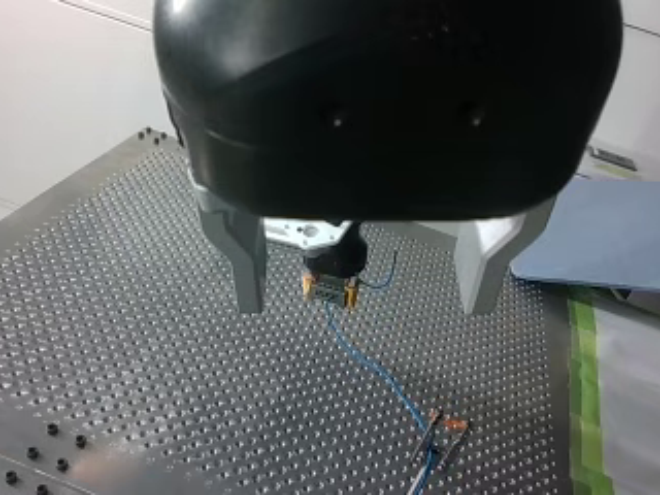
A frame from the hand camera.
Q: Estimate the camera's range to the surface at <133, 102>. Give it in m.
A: Roughly 1.720 m.
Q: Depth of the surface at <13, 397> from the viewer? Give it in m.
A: Roughly 0.613 m.
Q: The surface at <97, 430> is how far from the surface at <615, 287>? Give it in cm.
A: Roughly 84.4 cm.
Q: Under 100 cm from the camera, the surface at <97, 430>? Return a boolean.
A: True
